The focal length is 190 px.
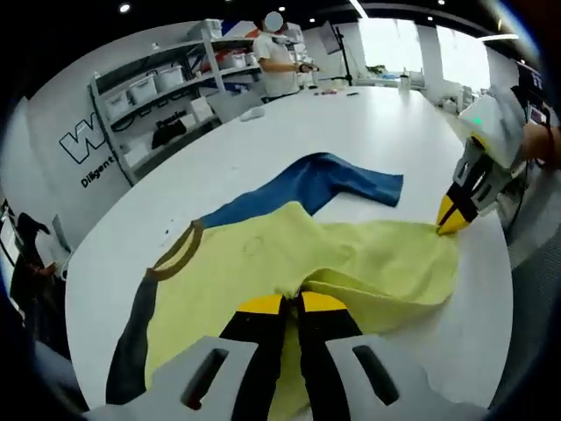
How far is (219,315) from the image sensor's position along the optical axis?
0.171m

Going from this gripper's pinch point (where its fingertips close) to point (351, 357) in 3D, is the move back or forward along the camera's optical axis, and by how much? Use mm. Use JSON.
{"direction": "back", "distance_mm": 77}

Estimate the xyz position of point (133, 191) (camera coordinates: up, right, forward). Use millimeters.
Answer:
(82, -640, 595)

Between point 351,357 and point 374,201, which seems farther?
point 374,201

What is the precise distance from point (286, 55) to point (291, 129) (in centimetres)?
116.8

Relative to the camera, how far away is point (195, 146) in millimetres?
780

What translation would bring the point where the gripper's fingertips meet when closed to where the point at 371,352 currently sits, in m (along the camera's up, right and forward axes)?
(-0.001, 0.034, -0.077)

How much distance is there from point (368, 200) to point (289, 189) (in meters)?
0.129

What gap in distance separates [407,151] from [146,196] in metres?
0.766

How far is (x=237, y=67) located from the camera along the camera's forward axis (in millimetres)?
2088

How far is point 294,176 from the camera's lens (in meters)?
0.330

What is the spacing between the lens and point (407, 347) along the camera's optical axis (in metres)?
0.106

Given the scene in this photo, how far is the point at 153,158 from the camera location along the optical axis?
176.7 cm

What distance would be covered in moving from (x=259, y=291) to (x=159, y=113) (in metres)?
2.723

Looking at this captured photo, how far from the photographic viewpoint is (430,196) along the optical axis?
231 mm

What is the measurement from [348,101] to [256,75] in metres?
3.134

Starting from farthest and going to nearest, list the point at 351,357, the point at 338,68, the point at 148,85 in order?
1. the point at 338,68
2. the point at 148,85
3. the point at 351,357

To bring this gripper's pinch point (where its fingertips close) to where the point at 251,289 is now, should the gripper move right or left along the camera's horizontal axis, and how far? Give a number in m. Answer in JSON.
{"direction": "left", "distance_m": 0.034}

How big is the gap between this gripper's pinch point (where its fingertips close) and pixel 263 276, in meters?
0.083

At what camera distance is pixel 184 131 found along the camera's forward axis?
169.4cm

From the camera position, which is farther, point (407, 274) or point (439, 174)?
point (439, 174)

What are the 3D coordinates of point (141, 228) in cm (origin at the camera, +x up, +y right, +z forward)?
(-4.3, -35.0, 35.6)

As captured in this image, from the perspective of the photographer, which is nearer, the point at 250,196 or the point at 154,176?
the point at 250,196

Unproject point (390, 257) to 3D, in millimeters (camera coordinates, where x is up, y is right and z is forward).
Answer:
(-52, 120, 181)

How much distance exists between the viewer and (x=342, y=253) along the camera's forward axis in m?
0.199

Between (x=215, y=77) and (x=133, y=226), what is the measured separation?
7.421ft

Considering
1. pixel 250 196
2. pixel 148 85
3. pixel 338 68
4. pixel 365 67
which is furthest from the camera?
pixel 365 67
